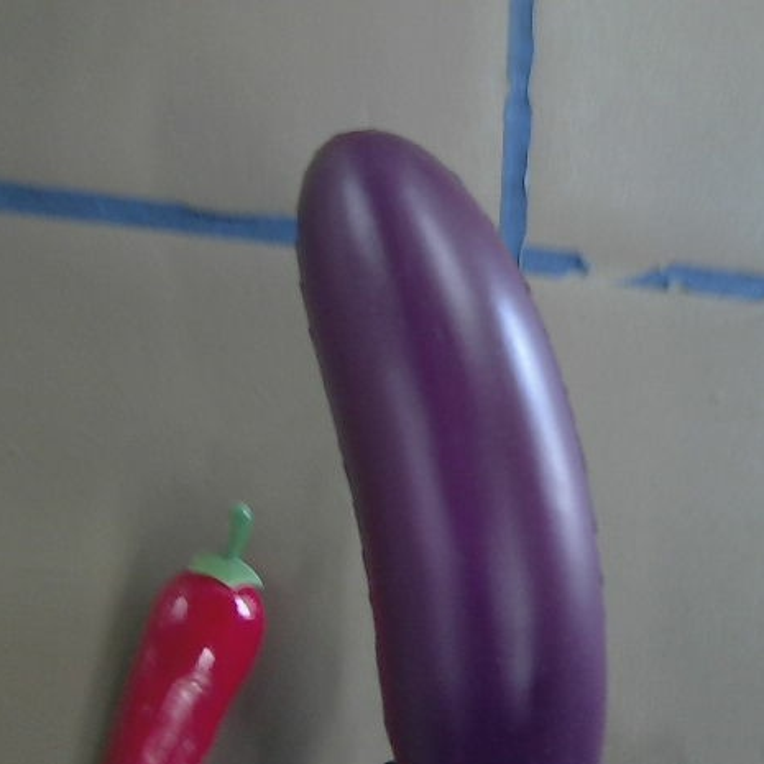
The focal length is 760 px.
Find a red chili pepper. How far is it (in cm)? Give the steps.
Position in the image: (206, 625)
Edges: (143, 636), (246, 672)
Apparent size = sqrt((246 - 143)^2 + (672 - 636)^2) = 109 px
Actual size ≈ 3.1 cm
Depth = focal length * actual size / apparent size = 760 * 3.1 / 109 = 21.6 cm
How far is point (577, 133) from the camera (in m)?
0.263
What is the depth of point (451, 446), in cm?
12.4
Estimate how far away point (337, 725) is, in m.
0.238
